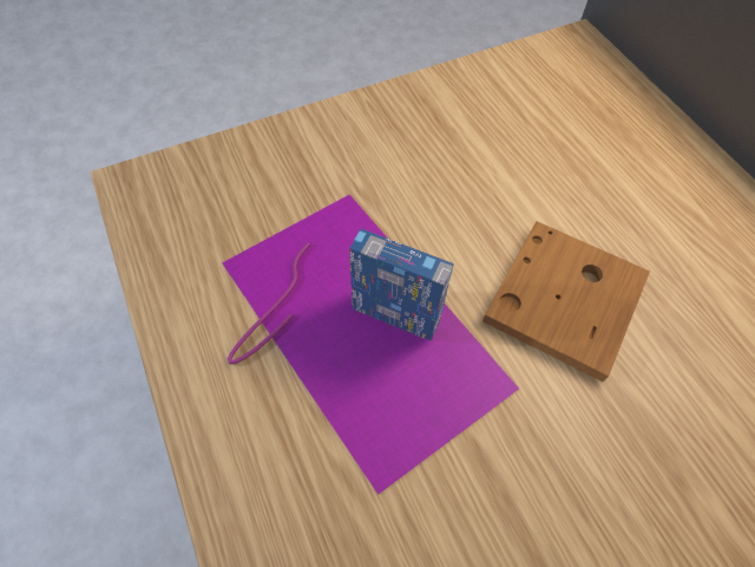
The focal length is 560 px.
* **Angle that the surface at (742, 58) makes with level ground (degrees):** 90
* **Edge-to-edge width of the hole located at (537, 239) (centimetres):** 1.6
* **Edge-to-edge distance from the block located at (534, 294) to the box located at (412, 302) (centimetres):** 6.0
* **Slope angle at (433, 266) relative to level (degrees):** 0
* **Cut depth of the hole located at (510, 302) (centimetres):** 1.0
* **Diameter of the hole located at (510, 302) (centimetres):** 3.0
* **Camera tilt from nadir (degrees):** 31
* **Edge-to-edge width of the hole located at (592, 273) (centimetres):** 3.0
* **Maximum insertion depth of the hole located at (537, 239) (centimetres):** 0.7
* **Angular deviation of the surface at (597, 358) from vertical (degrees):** 90
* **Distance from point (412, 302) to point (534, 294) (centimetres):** 19.5
